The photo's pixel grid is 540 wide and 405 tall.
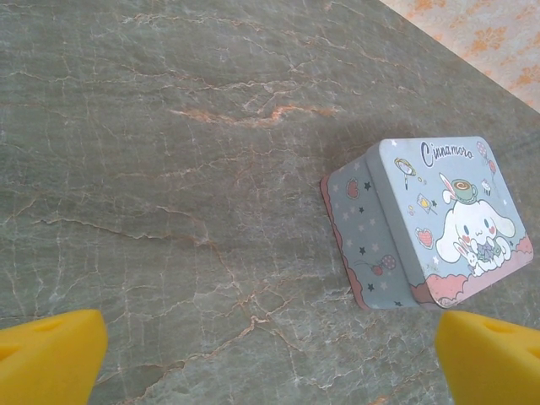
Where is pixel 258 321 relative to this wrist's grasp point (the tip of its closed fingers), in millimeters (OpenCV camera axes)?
(-6, 50, 143)

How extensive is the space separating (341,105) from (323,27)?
0.107m

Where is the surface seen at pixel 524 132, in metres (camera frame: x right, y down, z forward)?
(0.475, -0.131, 0.604)

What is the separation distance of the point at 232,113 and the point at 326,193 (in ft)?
0.357

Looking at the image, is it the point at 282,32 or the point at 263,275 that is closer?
the point at 263,275

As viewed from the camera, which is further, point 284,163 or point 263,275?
point 284,163

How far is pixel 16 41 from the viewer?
0.705ft

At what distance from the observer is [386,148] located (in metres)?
0.247

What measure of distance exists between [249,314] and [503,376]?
182 mm

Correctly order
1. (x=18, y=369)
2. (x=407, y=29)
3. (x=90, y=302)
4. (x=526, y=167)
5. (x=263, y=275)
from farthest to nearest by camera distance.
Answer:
(x=526, y=167) > (x=407, y=29) > (x=263, y=275) > (x=90, y=302) > (x=18, y=369)

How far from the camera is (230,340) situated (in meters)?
0.223

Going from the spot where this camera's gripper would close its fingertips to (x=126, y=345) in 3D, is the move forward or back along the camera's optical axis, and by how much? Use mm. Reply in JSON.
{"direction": "forward", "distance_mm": 99}

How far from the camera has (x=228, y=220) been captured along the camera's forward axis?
24.9cm

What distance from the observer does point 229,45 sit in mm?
307

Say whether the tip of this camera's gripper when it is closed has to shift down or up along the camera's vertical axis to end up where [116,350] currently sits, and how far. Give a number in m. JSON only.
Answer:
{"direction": "down", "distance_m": 0.050}

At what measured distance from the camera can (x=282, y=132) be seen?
30.5 cm

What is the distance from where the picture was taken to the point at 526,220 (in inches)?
19.54

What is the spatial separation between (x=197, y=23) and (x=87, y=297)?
24.4 centimetres

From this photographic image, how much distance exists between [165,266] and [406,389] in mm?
230

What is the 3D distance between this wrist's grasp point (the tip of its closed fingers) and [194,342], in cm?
13.8

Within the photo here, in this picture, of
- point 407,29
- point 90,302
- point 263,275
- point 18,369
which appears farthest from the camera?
point 407,29

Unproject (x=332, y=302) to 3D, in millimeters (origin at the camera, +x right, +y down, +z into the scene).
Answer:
(54, 82, 273)

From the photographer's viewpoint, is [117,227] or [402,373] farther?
[402,373]

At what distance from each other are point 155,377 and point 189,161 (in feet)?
0.476

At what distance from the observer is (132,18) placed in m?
0.263

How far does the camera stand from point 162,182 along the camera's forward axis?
23.4cm

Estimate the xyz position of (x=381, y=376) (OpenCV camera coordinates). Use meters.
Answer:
(0.097, 0.144, 0.274)
